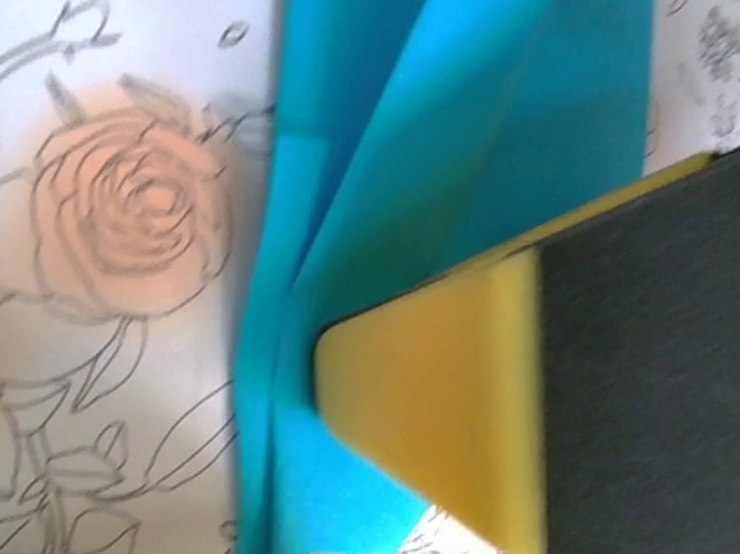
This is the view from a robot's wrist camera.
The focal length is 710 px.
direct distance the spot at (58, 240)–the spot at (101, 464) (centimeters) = 2.8
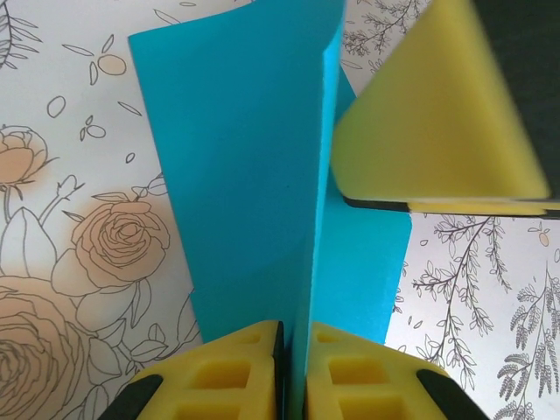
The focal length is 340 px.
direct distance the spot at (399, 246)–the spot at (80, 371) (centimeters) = 12.1
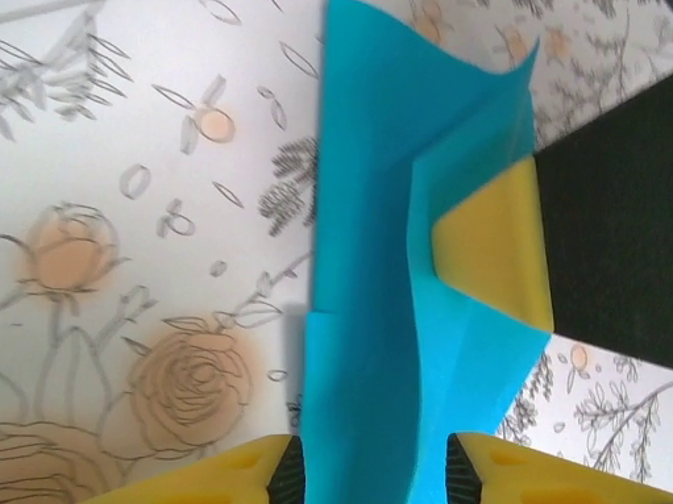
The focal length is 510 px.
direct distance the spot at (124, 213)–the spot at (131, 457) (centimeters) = 5.3
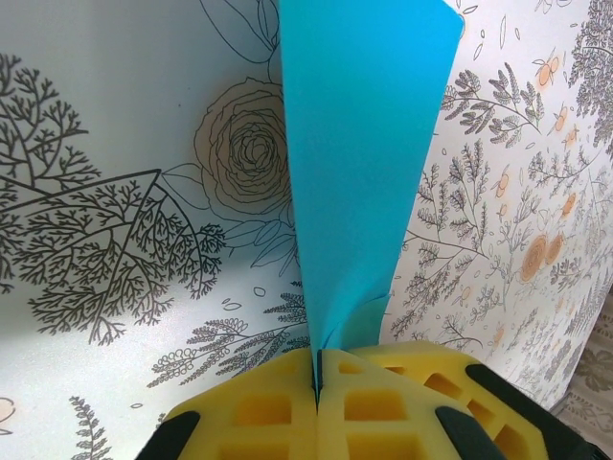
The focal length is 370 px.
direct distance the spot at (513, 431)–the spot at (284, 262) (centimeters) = 8.6
